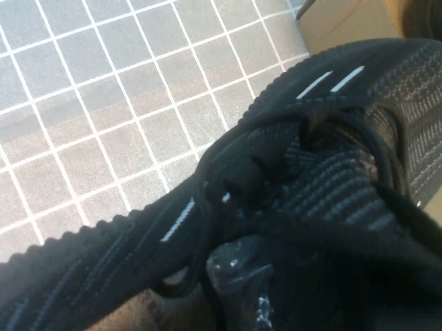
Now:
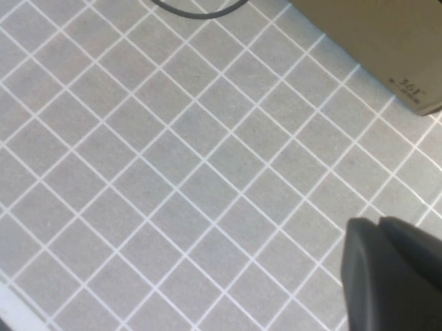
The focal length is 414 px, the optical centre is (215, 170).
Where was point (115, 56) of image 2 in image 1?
[157, 121]
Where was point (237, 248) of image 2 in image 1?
out of view
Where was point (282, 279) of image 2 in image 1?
out of view
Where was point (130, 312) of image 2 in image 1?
out of view
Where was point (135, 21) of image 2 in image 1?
[191, 93]
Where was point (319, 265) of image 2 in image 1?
out of view
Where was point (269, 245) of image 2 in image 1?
out of view
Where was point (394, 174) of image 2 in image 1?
out of view
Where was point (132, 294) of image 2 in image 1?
out of view
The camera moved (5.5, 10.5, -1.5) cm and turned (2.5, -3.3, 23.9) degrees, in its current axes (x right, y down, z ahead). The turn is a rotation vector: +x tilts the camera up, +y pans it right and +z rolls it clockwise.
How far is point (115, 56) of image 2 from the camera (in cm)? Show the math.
Match in image 1: (157, 121)
Lens distortion: small
Without the rotation = (157, 121) rotated by (-2.5, 3.3, -23.9) degrees = (170, 162)
Parallax in y = 162 − 56 = 106 px
Pixels from centre = 162 − 170 = -8 px
Depth = (focal length × move down − pixels from centre × move ahead) ÷ parallax = (414 × 10.5 − (-8) × (-1.5)) ÷ 106 = (4347 − 12) ÷ 106 = 4335 ÷ 106 = 40.9 cm
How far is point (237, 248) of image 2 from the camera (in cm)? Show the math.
Match in image 1: out of view, so can't triangulate
Depth ≈ 38.5 cm
